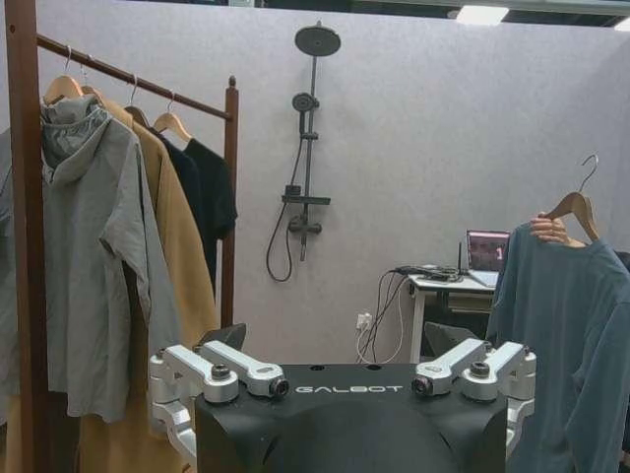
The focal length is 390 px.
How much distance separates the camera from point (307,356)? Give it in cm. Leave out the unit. 239.4
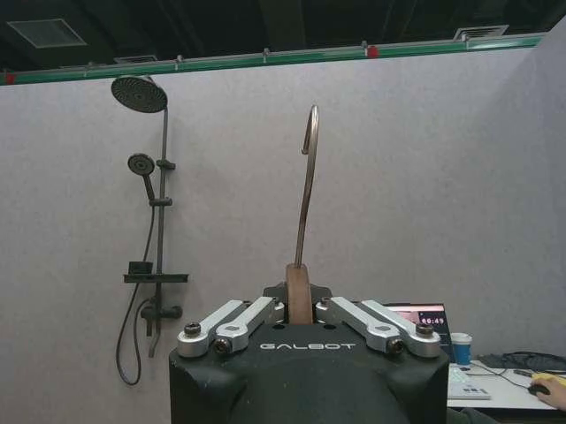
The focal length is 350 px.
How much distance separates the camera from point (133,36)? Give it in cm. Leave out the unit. 396.8
